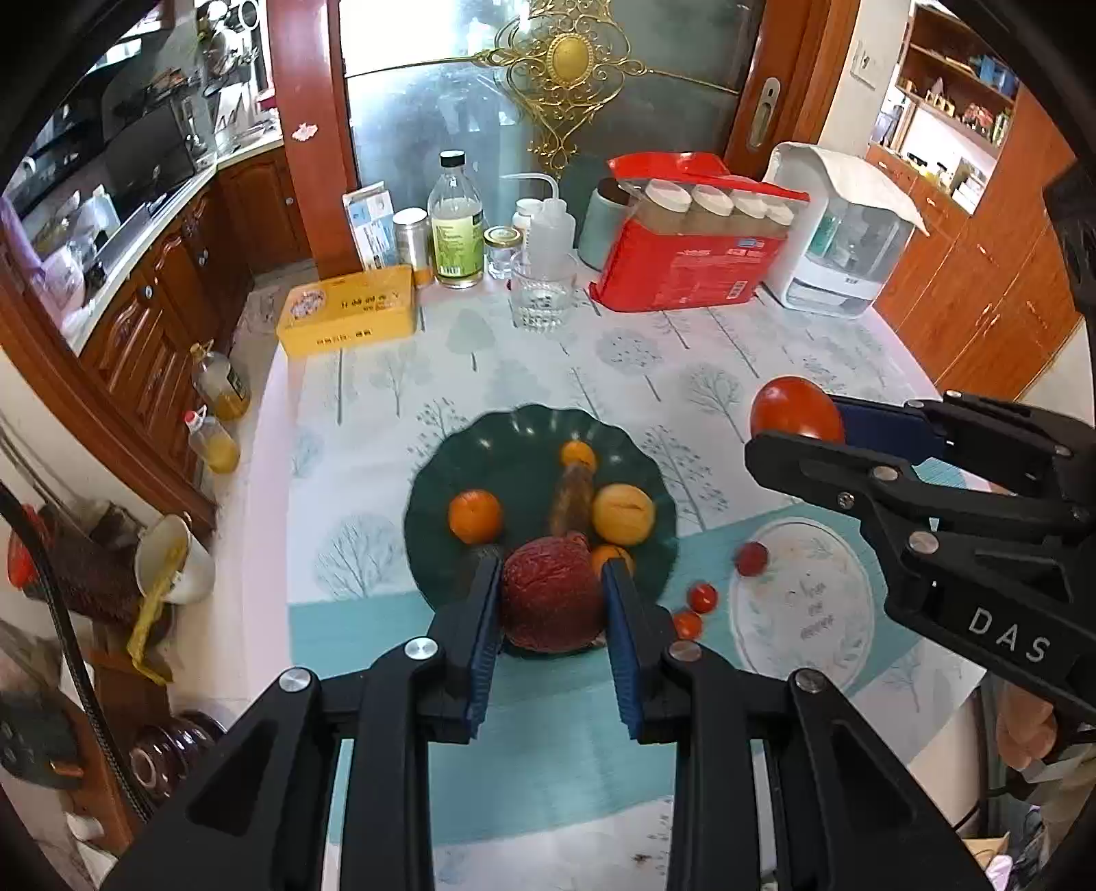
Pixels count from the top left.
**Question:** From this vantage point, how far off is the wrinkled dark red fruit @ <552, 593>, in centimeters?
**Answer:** About 10.2 centimeters from the camera.

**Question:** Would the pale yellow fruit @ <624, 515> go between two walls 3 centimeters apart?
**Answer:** Nope.

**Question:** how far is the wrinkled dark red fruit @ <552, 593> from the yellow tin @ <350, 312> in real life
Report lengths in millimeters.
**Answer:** approx 477 millimeters

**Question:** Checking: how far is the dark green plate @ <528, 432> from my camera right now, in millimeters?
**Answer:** 415 millimeters from the camera.

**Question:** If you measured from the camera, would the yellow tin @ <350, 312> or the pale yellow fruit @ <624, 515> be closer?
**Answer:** The pale yellow fruit, it seems.

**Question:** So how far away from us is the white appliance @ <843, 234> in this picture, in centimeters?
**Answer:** Its depth is about 47.8 centimeters.

